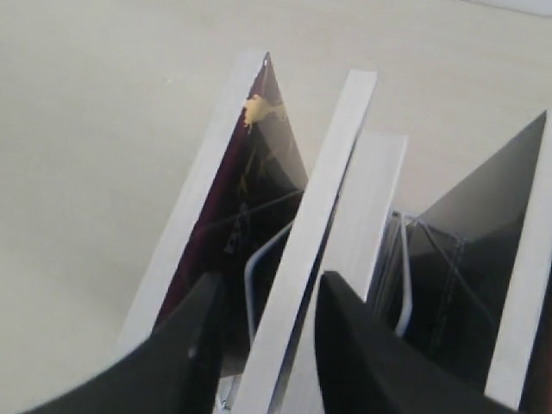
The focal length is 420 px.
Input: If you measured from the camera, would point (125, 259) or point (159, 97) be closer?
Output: point (125, 259)
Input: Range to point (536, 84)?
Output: approximately 39.0 centimeters
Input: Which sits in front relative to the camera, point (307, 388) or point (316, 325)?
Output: point (316, 325)
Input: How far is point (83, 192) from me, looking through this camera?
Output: approximately 41.9 centimeters
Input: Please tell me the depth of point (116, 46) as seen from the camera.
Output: approximately 48.1 centimeters
